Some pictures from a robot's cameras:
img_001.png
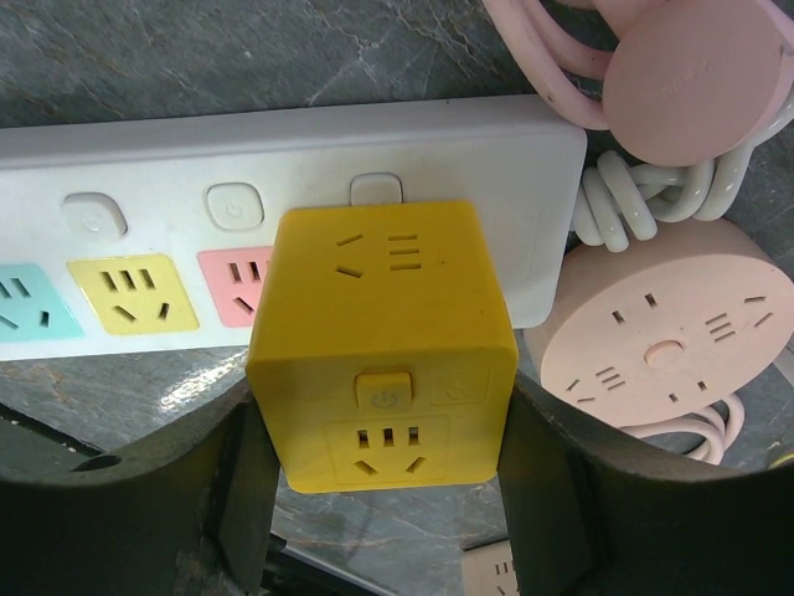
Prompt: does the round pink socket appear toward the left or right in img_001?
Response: Right.

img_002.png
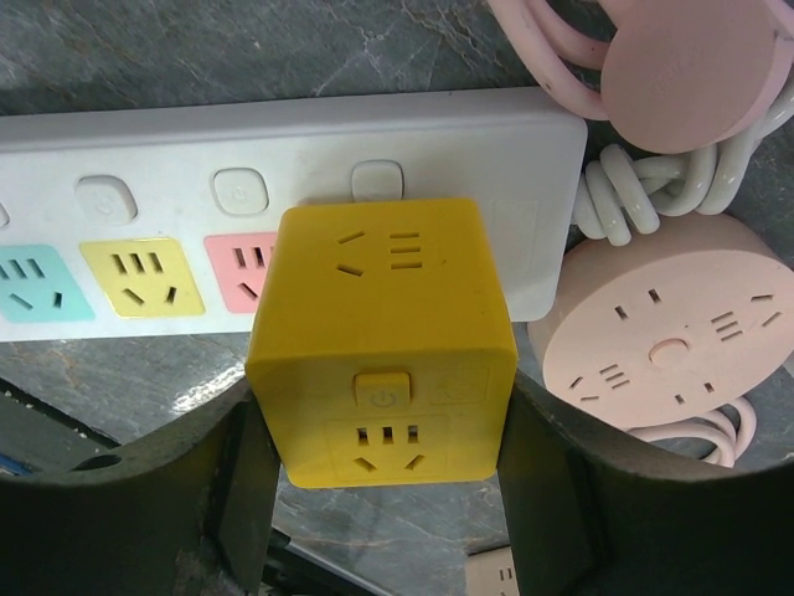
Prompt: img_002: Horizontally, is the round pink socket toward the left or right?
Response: Right.

